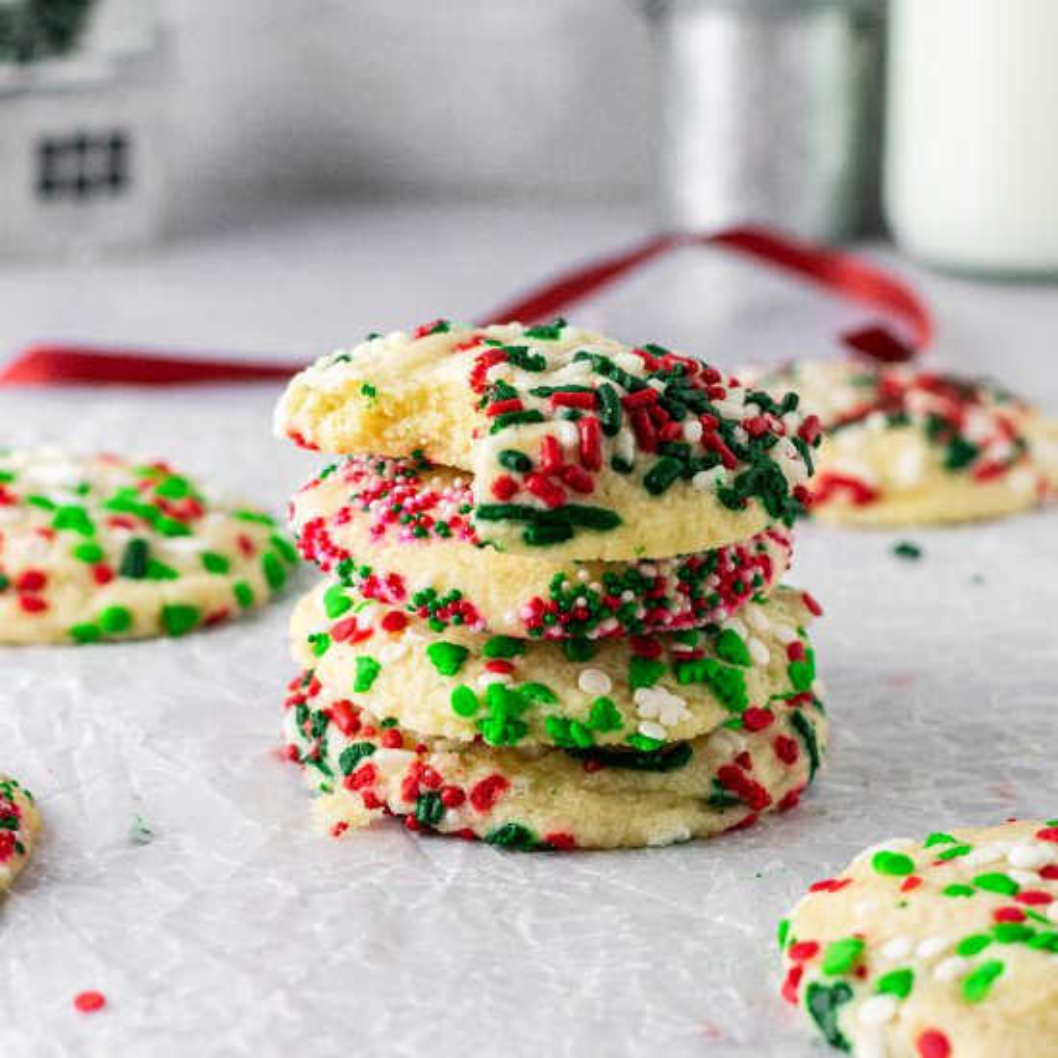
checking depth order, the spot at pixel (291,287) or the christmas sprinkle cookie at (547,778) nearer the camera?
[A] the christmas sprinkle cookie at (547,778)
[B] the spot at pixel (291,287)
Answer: A
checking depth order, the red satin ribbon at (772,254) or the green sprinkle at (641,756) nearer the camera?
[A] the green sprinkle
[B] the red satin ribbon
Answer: A
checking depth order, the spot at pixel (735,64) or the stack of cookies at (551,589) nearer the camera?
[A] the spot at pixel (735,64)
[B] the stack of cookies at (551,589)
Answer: B
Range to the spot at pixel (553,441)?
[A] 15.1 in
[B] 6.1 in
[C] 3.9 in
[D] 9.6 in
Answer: A
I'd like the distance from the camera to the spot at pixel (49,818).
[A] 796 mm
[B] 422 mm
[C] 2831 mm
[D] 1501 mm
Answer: B
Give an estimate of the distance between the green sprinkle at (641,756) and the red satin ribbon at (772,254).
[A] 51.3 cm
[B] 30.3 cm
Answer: B
